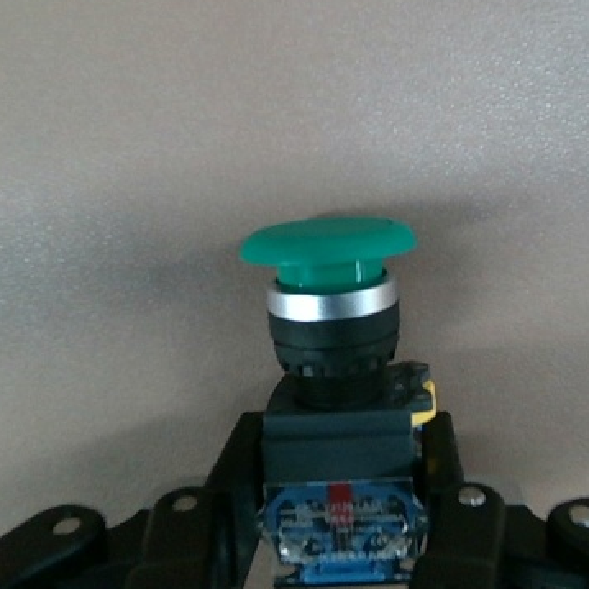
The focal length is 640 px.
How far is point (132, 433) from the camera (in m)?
0.165
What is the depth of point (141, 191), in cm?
16.0
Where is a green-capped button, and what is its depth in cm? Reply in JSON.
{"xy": [325, 253], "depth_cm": 12.8}
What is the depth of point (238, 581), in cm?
12.4
